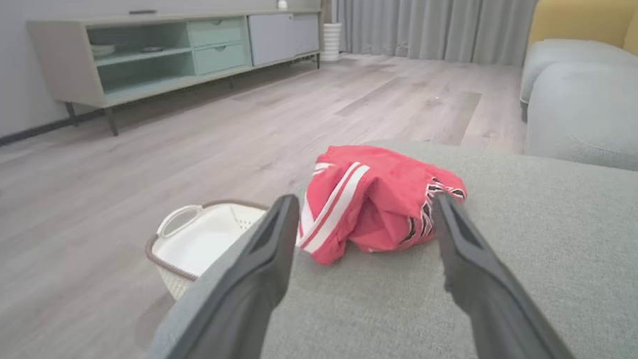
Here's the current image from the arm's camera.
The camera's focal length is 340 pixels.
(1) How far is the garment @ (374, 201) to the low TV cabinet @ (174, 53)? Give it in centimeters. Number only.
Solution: 194.9
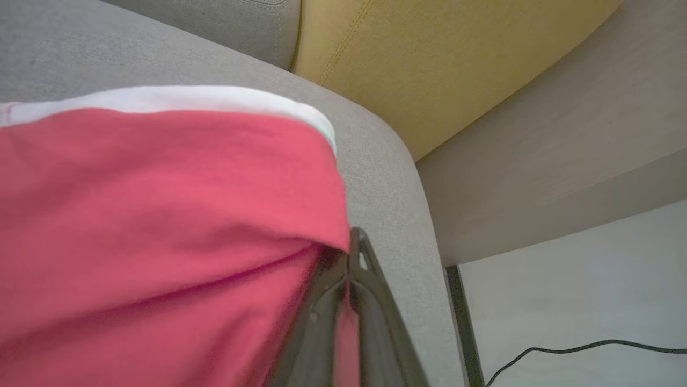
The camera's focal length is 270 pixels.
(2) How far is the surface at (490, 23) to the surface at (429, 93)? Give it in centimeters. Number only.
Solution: 10.9
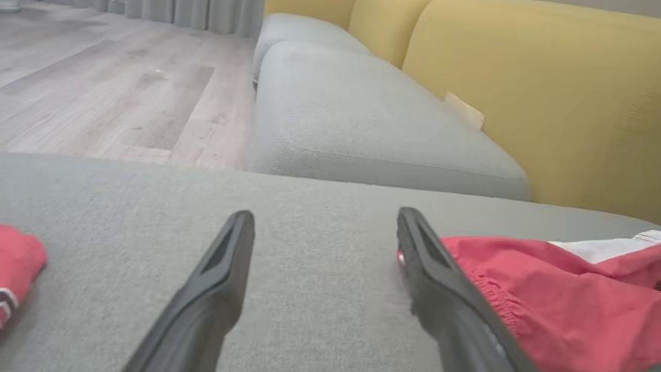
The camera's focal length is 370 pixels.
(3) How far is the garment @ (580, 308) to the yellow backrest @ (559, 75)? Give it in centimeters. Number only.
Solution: 69.1
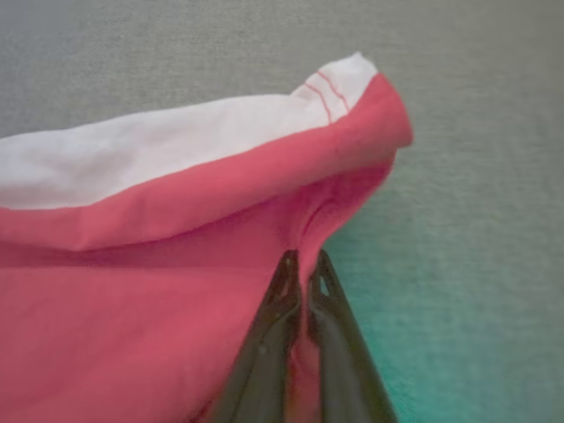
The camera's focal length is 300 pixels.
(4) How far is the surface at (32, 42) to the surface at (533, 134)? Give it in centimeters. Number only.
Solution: 26.8
